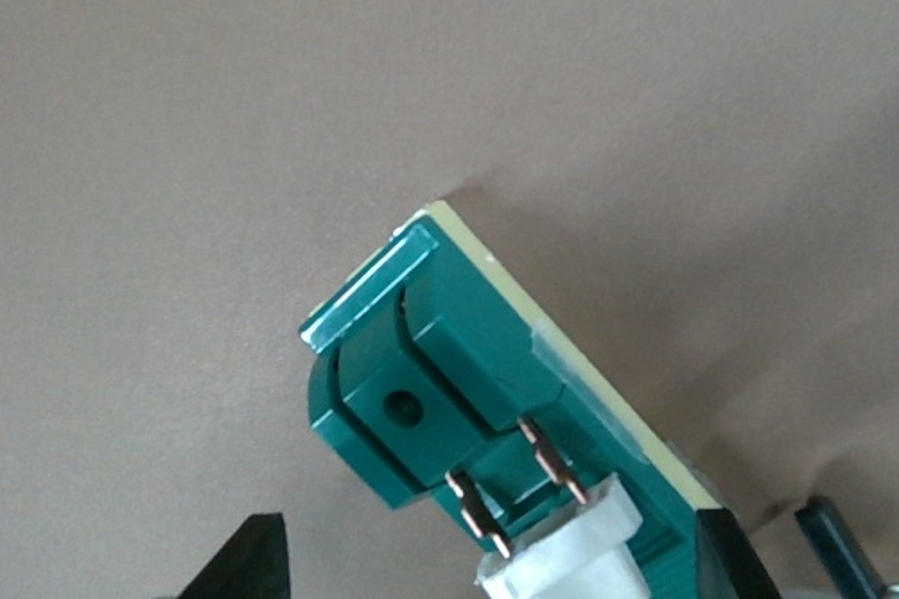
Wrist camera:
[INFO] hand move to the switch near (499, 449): 0 cm right, 2 cm up and 1 cm back.
